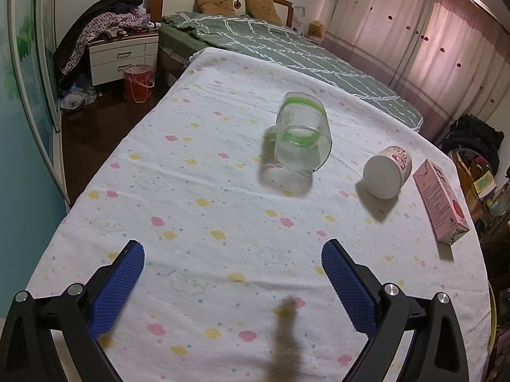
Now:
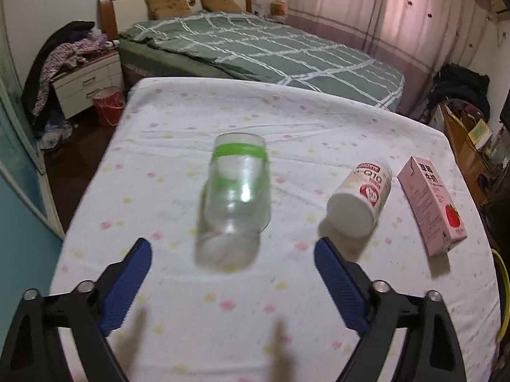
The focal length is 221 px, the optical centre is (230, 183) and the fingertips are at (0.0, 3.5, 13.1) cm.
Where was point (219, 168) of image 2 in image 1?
[292, 110]
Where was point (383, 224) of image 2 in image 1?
[402, 202]
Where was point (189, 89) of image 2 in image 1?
[251, 65]
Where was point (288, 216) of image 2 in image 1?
[332, 170]
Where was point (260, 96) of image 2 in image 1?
[309, 86]
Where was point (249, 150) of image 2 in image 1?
[314, 106]
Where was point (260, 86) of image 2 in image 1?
[310, 78]
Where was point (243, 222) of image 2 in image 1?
[303, 158]
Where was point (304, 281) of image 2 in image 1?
[347, 220]
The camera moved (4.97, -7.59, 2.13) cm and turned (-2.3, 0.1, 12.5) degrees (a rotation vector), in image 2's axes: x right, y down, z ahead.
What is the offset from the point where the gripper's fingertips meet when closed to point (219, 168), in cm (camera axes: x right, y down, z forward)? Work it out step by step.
In image 1: (292, 110)
Lens distortion: too large to triangulate
Depth ≈ 16.9 cm
Right of the camera = (x - centre x) × depth / focal length = (219 - 230) × 16.9 / 221 = -0.8 cm
Down from the camera = (y - centre y) × depth / focal length = (168 - 183) × 16.9 / 221 = -1.1 cm
Offset = (right, down, depth) - fingertips = (-0.8, -1.1, 16.9) - (0.0, 3.5, 13.1) = (-0.8, -4.6, 3.8) cm
Between the fingers? no
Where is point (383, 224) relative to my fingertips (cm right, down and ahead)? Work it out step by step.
In image 1: (402, 202)
Lens distortion: too large to triangulate
Depth ≈ 19.2 cm
Right of the camera ≈ 16.5 cm
Down from the camera ≈ 4.5 cm
Offset = (right, down, depth) - fingertips = (16.5, 4.5, 19.2) - (0.0, 3.5, 13.1) = (16.5, 1.0, 6.1) cm
Between the fingers? no
